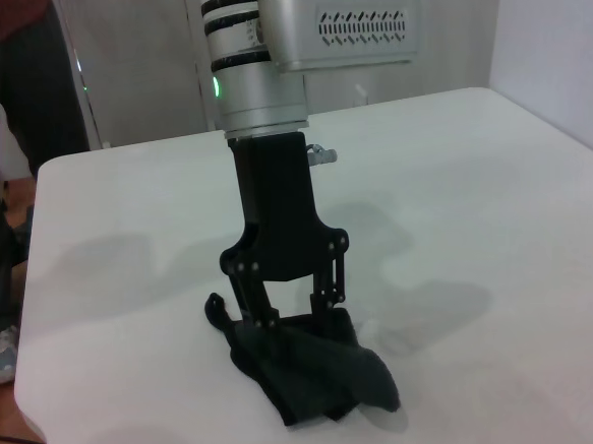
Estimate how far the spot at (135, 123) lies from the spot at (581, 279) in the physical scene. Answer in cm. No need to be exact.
161
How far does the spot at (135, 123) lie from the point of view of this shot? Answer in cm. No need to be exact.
189
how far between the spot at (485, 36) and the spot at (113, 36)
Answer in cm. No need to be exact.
112
